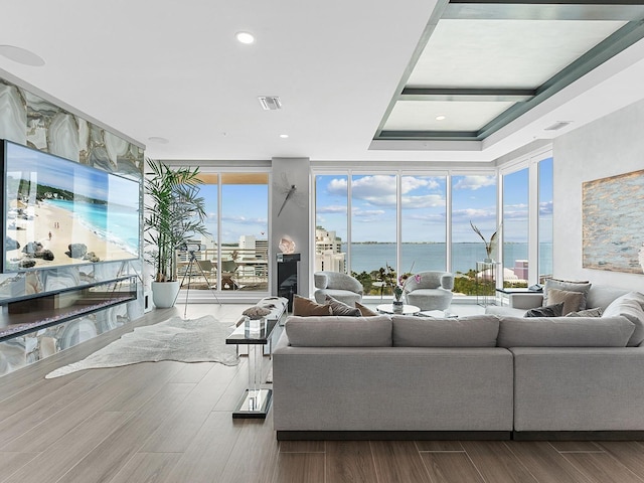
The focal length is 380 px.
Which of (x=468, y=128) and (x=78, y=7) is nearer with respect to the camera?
(x=78, y=7)

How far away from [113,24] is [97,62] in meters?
0.77

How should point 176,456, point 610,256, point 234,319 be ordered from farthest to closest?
point 234,319 > point 610,256 > point 176,456

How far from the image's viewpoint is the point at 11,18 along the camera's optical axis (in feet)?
8.57

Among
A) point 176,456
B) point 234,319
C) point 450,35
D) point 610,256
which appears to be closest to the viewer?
point 176,456

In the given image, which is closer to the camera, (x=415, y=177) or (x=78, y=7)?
(x=78, y=7)

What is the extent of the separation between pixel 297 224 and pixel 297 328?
4668 millimetres

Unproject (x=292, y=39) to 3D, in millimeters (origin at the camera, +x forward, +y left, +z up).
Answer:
(2885, 223, 1515)

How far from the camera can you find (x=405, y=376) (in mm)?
2371

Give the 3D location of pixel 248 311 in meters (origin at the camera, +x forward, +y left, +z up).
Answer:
(3.88, 0.75, -0.71)

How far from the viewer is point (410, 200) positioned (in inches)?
298

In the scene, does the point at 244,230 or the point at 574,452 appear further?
the point at 244,230

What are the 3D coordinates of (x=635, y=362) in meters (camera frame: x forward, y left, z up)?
(2.33, -1.90, -0.73)

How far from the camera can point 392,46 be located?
3.02 metres

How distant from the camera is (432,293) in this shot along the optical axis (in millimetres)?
5980

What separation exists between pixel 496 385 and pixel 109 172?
17.4ft

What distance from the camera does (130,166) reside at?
590cm

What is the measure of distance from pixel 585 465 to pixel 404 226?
5.64 meters

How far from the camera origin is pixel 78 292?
15.2 ft

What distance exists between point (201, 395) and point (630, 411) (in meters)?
2.95

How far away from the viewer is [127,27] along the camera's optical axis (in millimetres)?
2730

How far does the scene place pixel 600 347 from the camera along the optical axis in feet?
7.91

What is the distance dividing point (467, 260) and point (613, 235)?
3376mm
